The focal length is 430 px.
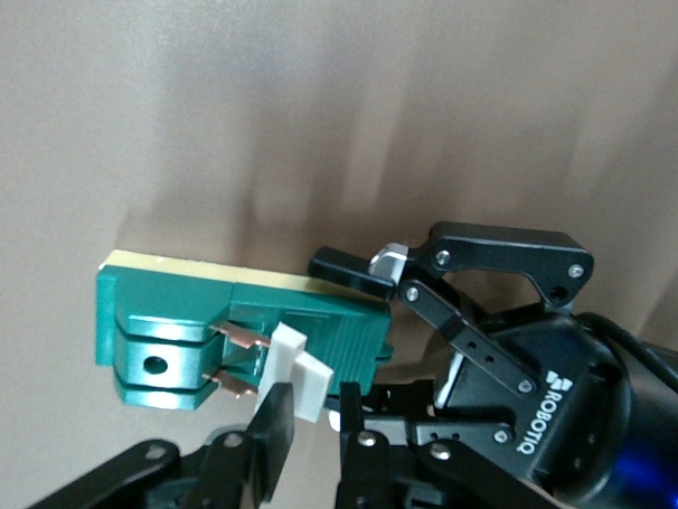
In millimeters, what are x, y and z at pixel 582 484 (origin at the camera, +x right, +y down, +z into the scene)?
(88, 83, 154)

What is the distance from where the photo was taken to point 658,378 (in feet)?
0.493

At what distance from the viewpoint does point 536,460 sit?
0.577ft

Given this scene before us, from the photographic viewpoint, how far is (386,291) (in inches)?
6.77

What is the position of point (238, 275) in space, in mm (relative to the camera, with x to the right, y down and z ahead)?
(-43, 9, 187)

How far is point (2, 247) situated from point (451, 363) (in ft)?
0.626

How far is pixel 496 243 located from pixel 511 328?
1.41 inches

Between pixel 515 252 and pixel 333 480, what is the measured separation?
0.180 meters

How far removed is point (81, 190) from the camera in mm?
173

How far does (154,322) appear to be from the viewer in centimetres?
15.0

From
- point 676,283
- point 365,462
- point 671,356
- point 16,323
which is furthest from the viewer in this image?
point 676,283

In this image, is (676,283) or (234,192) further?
(676,283)

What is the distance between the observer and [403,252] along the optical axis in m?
0.172

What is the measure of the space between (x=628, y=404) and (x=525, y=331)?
0.040 meters

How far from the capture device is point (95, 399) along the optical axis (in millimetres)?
211

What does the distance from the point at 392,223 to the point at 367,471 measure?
0.384 feet

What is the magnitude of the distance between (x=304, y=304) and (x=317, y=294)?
1.1cm

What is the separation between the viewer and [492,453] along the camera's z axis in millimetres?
179

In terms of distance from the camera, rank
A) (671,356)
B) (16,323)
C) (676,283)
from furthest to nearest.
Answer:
1. (676,283)
2. (16,323)
3. (671,356)

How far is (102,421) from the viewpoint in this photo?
0.710 feet

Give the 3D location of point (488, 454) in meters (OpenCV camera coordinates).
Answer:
(0.062, 0.084, 0.179)

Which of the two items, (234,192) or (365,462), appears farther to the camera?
(234,192)

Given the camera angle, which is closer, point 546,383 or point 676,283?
point 546,383
